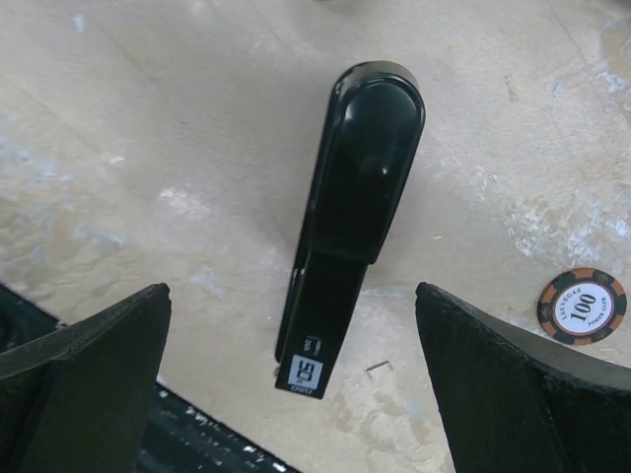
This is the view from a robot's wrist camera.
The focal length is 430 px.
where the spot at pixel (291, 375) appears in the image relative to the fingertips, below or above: Below
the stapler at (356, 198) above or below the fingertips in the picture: Above
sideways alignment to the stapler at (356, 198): Right: 2.2 centimetres
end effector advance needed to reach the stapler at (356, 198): 2.5 centimetres
